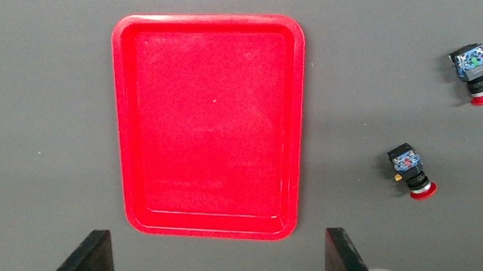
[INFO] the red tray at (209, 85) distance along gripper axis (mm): 378
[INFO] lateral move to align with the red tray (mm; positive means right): -39
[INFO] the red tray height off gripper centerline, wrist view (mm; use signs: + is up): 73
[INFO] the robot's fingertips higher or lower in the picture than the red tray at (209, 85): lower
